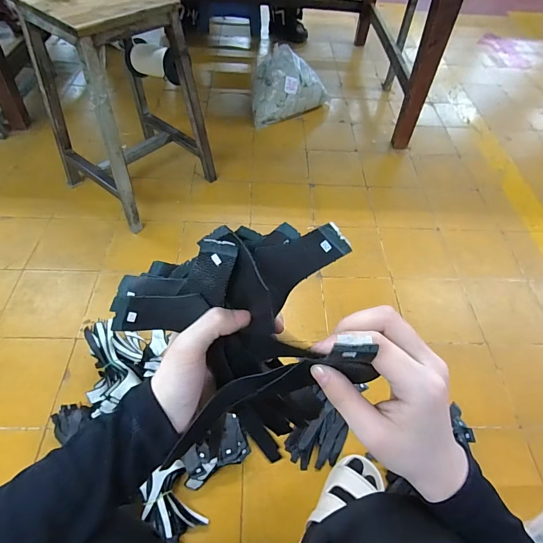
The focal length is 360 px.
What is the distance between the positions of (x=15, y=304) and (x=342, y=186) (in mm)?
983

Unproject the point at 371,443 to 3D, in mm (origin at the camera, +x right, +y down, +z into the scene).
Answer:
(62, 108, 226)

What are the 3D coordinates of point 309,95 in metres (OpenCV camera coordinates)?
(0.142, -0.666, 1.365)

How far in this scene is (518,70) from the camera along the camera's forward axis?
1.737 m

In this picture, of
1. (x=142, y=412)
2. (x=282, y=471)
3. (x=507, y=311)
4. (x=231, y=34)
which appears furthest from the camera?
(x=231, y=34)

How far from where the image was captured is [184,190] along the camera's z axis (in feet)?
3.802

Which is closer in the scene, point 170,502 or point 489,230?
point 170,502

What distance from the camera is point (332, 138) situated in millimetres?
1349

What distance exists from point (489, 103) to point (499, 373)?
4.169 feet

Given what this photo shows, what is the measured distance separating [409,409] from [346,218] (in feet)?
3.108

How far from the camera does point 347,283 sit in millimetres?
985

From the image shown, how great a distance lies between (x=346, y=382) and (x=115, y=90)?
1594 mm

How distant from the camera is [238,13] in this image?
5.756 feet

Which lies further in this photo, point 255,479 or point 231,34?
point 231,34

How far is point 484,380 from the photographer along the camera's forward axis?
2.745 ft

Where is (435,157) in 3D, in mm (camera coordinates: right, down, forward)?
(601, -419, 1323)

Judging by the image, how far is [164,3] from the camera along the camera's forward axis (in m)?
0.777

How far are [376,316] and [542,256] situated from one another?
3.624ft

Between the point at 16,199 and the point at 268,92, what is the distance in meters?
0.904

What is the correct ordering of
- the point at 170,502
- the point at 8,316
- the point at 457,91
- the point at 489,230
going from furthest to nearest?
1. the point at 457,91
2. the point at 489,230
3. the point at 8,316
4. the point at 170,502

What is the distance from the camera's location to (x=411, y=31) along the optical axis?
4.579 feet

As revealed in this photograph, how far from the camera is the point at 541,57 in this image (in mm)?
1806

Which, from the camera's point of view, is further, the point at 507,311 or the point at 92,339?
the point at 507,311
